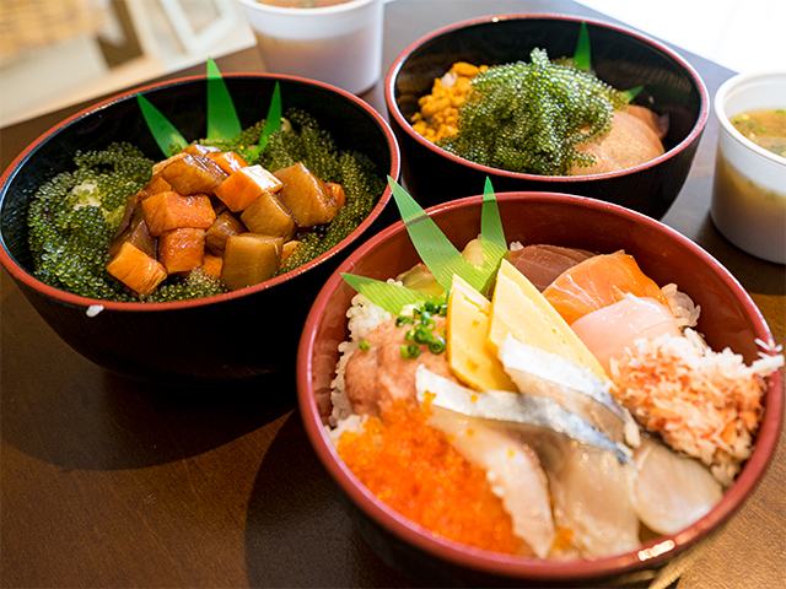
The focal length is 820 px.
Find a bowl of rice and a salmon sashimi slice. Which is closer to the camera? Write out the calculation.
Bowl of rice: pixel (493, 432), depth: about 26.4 cm
Salmon sashimi slice: pixel (599, 285), depth: about 30.8 cm
Depths: 26.4 < 30.8
Answer: bowl of rice
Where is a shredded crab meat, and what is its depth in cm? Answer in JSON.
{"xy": [695, 398], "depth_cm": 26.1}
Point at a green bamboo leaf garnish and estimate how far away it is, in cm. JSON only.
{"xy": [437, 253], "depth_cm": 31.8}
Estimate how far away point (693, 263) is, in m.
0.299
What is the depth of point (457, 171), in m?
0.351
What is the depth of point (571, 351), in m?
0.283
